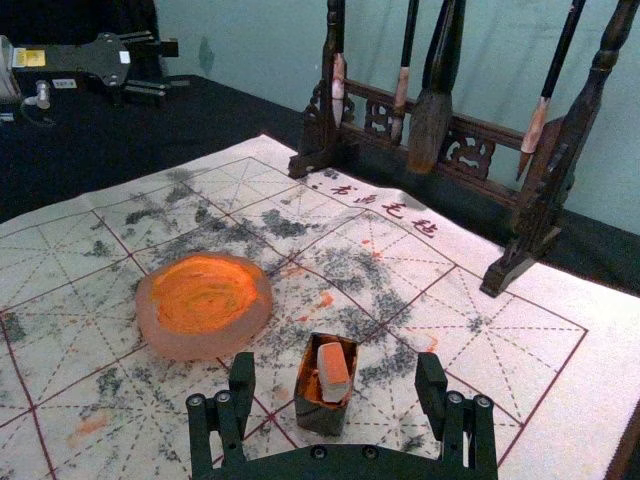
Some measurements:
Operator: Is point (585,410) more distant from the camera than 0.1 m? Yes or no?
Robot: yes
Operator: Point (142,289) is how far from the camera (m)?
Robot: 0.287 m
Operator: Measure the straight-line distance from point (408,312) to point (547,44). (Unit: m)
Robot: 0.286 m
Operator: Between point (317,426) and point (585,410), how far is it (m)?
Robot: 0.153 m
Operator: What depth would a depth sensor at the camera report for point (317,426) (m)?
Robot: 0.208 m
